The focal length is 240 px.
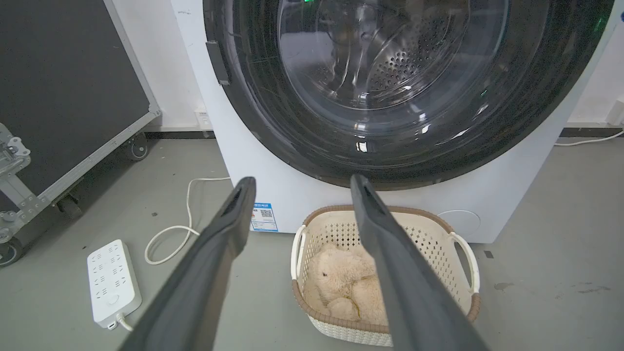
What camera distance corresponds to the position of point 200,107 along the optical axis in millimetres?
1071

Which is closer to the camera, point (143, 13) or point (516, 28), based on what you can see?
point (516, 28)

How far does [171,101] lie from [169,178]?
382mm

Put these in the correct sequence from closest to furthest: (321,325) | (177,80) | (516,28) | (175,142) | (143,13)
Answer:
(516,28) → (321,325) → (143,13) → (177,80) → (175,142)

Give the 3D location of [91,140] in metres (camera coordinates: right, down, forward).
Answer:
(-0.763, -0.102, 0.809)

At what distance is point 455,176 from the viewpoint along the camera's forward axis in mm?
392

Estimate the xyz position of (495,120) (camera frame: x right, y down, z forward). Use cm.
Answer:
(26.7, -7.1, 33.6)

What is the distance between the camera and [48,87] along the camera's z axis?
2.197 ft

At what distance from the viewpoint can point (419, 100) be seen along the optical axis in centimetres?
40.5

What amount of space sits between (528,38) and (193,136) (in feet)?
4.091

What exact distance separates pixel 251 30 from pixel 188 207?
655 millimetres

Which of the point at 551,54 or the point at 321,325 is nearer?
the point at 551,54

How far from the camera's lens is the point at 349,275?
0.437 meters

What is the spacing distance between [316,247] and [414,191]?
0.240 meters

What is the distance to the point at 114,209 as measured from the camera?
32.81 inches

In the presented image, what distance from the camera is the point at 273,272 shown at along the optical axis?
58.3 cm

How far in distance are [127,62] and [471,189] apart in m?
1.255

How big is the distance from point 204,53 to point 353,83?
0.806 feet

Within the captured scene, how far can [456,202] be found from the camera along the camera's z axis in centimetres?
48.9

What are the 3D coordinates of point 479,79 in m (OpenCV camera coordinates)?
(0.253, -0.135, 0.347)

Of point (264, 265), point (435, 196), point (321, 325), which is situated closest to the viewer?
point (321, 325)

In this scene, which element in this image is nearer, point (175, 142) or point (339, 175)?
point (339, 175)

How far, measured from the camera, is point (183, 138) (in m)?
1.205
